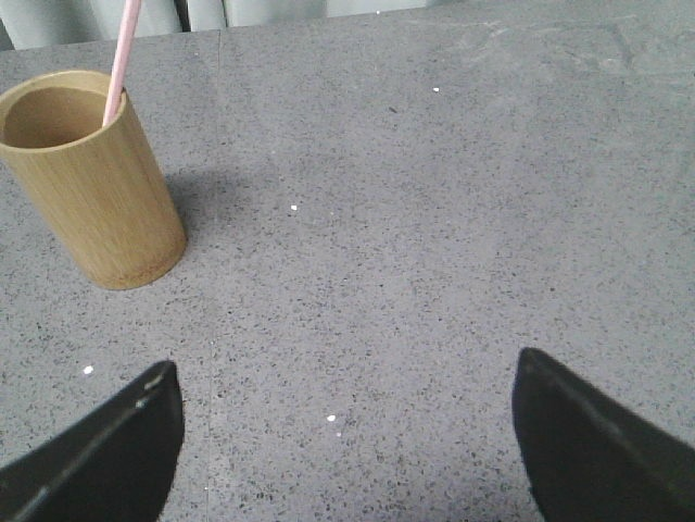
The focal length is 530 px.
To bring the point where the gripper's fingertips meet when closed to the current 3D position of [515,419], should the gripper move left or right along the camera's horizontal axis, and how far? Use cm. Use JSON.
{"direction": "right", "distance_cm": 3.3}

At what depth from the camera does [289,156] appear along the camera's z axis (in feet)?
1.565

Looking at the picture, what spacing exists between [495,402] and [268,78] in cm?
39.3

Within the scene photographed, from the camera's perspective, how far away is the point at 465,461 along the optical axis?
30.2cm

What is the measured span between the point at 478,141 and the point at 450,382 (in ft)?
0.780

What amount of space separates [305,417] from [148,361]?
111 mm

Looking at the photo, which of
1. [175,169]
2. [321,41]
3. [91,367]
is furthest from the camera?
[321,41]

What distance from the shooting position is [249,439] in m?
0.314

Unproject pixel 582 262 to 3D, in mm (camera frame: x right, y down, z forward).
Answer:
(172, 10, 389)

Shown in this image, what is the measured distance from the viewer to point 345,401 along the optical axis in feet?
1.071

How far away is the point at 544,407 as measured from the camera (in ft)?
0.323

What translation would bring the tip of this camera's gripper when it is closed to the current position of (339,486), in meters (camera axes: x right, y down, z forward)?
(-0.006, 0.099, 0.179)

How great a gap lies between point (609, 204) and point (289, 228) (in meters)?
0.253

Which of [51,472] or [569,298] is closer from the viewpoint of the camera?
[51,472]

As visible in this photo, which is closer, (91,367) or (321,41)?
(91,367)

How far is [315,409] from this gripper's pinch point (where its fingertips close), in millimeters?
219

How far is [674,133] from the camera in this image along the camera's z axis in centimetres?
47.7

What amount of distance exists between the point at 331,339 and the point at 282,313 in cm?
4.0

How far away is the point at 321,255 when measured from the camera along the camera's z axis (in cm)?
40.2

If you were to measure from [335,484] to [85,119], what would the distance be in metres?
0.277

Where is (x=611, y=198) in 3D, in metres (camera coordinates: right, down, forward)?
(0.213, -0.040, 0.428)

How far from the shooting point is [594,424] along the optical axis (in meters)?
0.082

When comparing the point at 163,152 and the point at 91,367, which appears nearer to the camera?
the point at 91,367

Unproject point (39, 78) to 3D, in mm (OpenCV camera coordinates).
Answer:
(-188, -104, 333)

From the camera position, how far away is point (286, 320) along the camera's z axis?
36.6cm

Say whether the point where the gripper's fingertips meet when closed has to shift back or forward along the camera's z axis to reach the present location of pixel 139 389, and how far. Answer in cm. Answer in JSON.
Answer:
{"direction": "back", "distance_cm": 2.0}

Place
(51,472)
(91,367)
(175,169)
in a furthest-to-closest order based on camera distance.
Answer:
(175,169)
(91,367)
(51,472)
